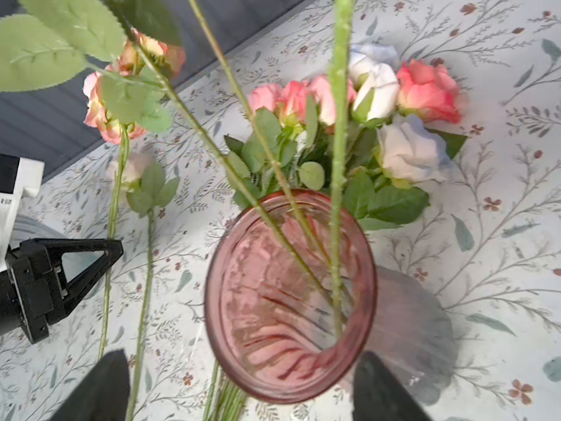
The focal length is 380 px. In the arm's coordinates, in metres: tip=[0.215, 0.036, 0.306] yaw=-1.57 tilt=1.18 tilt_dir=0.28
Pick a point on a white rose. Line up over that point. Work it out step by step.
White rose: at (413, 149)
Where the gripper would land: (450, 420)
Offset right in the image ≈ 0.040 m, after correcting for the viewing angle (in raw pixels, the point is left of the landing spot)
Offset up in the image ≈ 0.195 m
Image right, in the arm's axes = (cos(yaw), sin(yaw)) = (cos(-1.57), sin(-1.57)) = (0.001, -1.000)
Image up, in the arm's axes = (-sin(yaw), cos(yaw)) = (1.000, 0.001)
Move = offset right × image right + offset up × image up = 0.040 × (0.001, -1.000) + 0.195 × (1.000, 0.001) = (0.195, -0.040) m
New position = tip + move = (0.215, 0.036) + (0.195, -0.040) = (0.410, -0.004) m
Length of the move = √(0.195² + (-0.040)²) = 0.199 m
Lined up already (within 0.02 m)? 0.199 ≥ 0.02, so no
